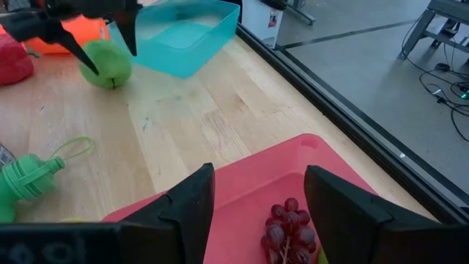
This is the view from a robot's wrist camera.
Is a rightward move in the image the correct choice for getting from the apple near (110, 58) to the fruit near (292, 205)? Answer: yes
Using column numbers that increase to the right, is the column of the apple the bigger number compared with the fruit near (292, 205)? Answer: no
